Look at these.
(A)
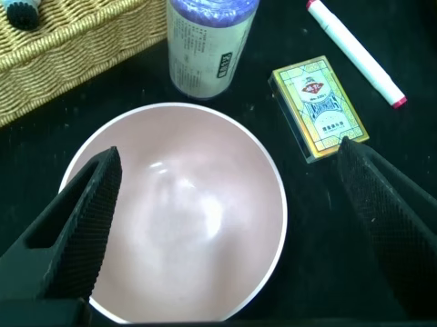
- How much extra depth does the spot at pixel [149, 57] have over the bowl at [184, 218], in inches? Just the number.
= 1.8
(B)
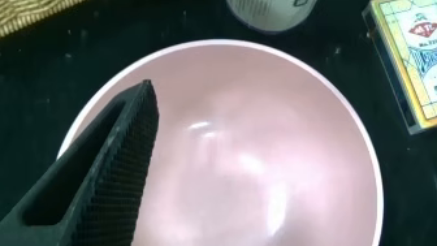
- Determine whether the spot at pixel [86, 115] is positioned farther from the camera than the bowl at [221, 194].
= No
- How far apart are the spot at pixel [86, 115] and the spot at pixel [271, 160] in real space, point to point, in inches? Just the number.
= 4.4
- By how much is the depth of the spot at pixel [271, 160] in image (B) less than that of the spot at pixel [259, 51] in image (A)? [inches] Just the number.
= 2.3
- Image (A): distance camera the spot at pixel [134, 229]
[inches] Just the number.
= 9.6
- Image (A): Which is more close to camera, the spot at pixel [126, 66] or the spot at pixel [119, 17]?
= spot at pixel [119, 17]
